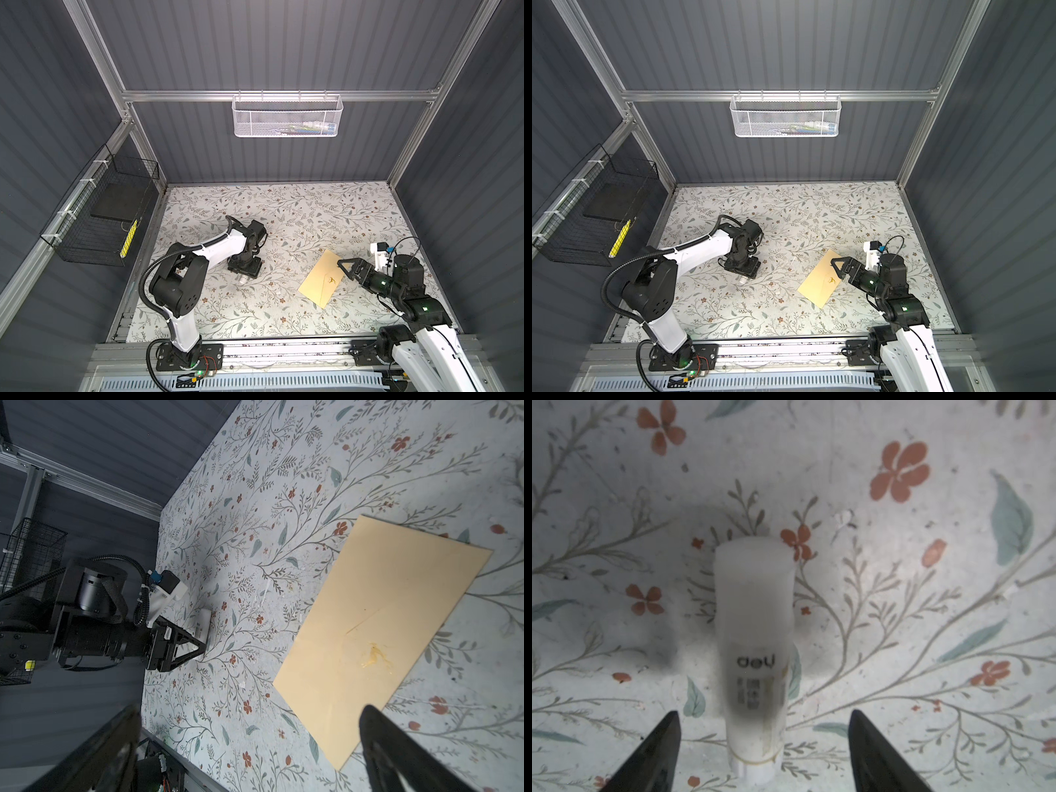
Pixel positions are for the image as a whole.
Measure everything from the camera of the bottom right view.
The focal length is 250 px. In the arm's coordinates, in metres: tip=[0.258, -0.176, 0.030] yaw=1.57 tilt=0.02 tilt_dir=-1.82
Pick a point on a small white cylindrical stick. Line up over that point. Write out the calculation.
Small white cylindrical stick: pixel (754, 636)
Spot straight below the gripper: (761, 727)
Offset right in the image ≈ -0.002 m
Offset up in the image ≈ 0.043 m
Image right, in the arm's axes = (cos(yaw), sin(yaw)) = (cos(1.57), sin(1.57)) = (0.001, 1.000)
Image up, in the arm's axes = (-sin(yaw), cos(yaw)) = (-1.000, 0.001)
Move = offset right × image right + offset up × image up = -0.002 × (0.001, 1.000) + 0.043 × (-1.000, 0.001) = (-0.043, -0.002) m
New position = tip + move = (0.258, -0.176) + (-0.043, -0.002) = (0.215, -0.178) m
Distance to move = √((-0.043)² + (-0.002)²) = 0.043 m
Lined up before the move (within 0.02 m)? 0.043 ≥ 0.02, so no
